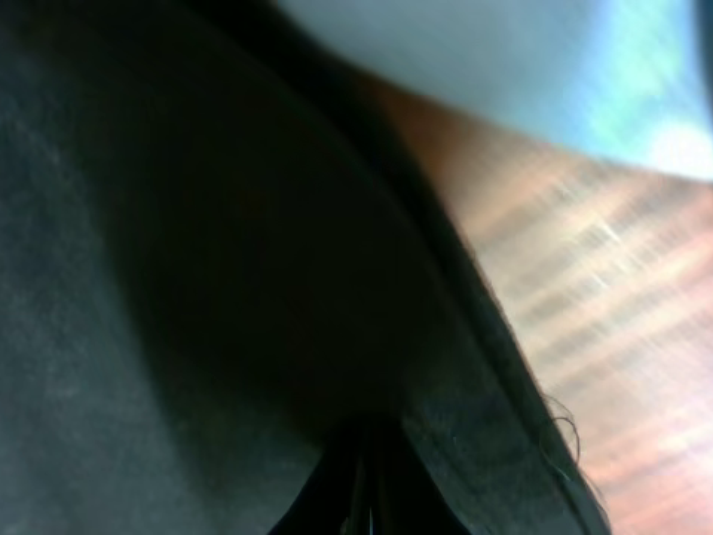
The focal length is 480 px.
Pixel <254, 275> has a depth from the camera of 3 inches.
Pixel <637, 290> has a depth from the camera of 3 inches.
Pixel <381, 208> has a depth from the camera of 3 inches.
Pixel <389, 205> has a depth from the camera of 3 inches.
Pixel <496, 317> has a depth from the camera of 3 inches.
